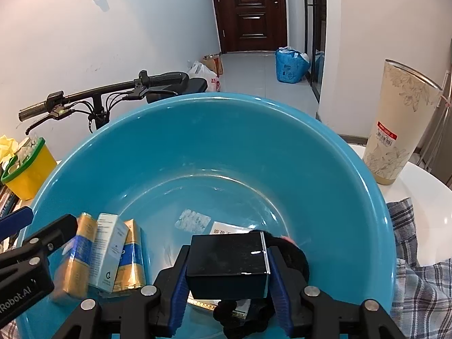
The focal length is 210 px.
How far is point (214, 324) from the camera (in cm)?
16.9
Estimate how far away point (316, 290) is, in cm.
7.3
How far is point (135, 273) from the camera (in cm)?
18.5
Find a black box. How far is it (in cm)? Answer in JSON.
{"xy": [227, 267], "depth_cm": 9.7}
